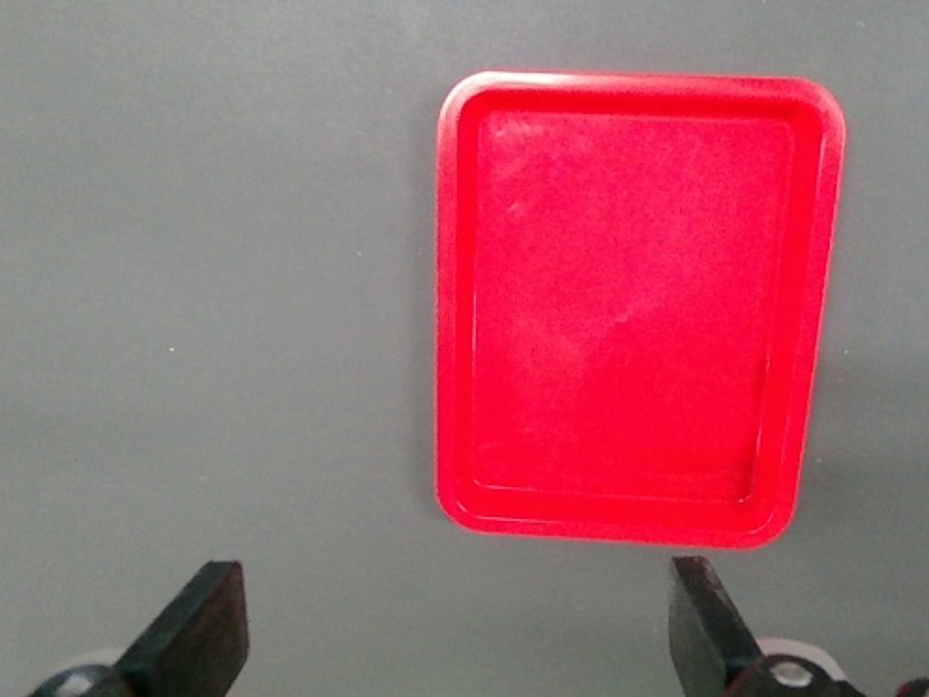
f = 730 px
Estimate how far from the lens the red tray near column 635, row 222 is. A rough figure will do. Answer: Approximately 51 centimetres
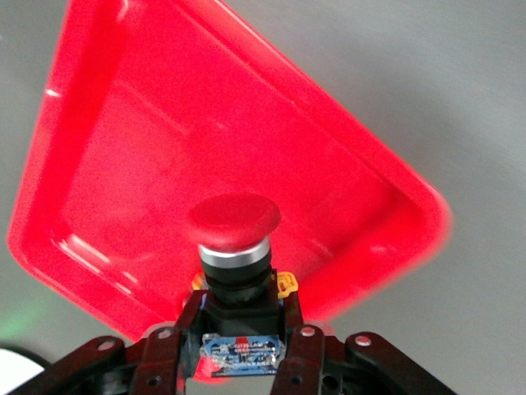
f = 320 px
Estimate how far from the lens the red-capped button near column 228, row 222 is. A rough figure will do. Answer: Approximately 13 centimetres
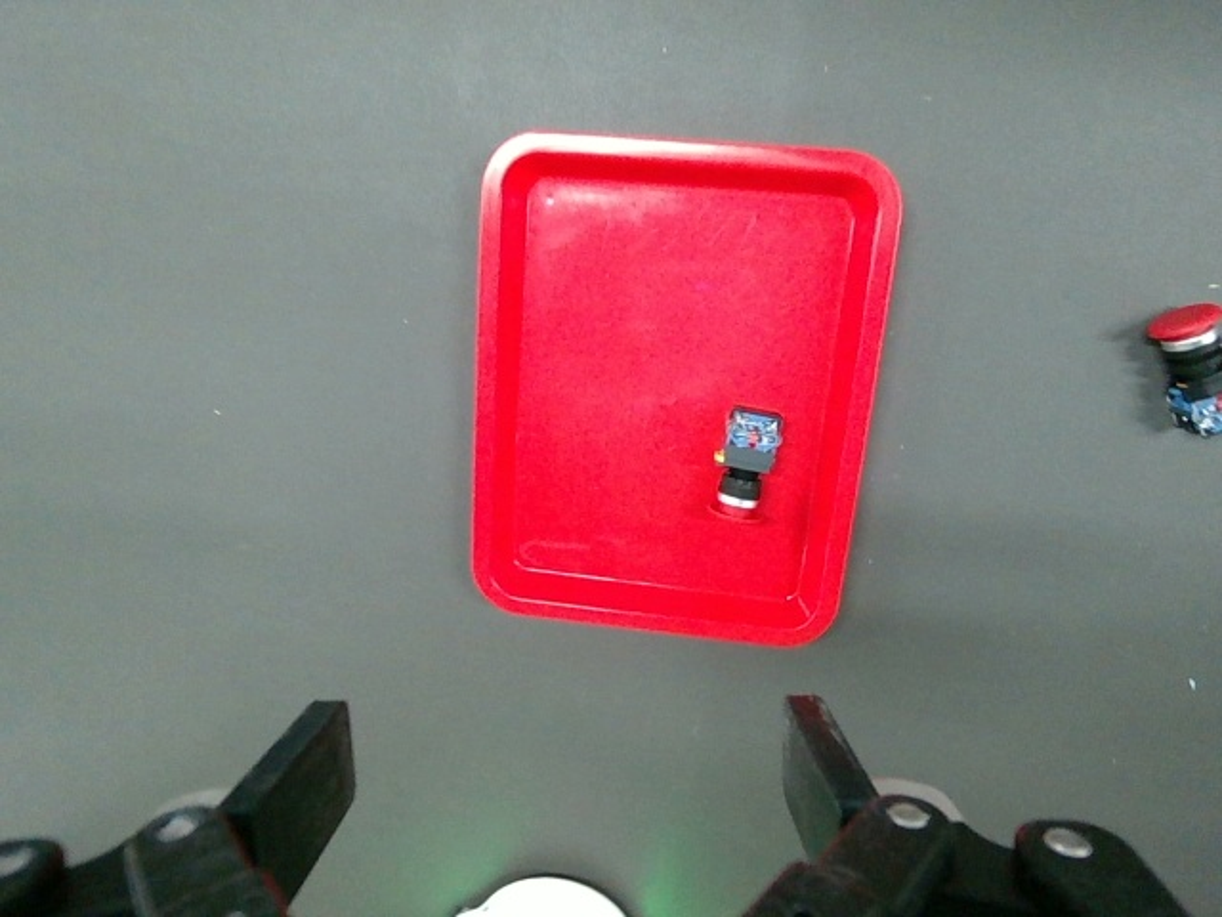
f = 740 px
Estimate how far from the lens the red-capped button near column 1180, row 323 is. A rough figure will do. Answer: Approximately 45 centimetres
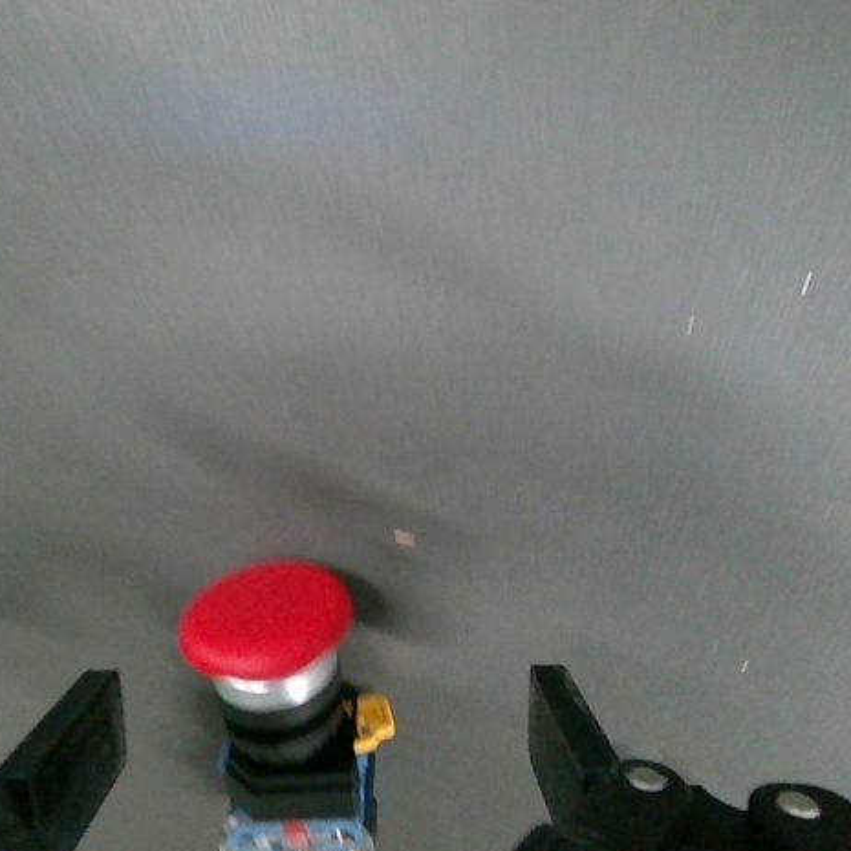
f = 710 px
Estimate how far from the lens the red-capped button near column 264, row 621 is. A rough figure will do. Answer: Approximately 16 centimetres
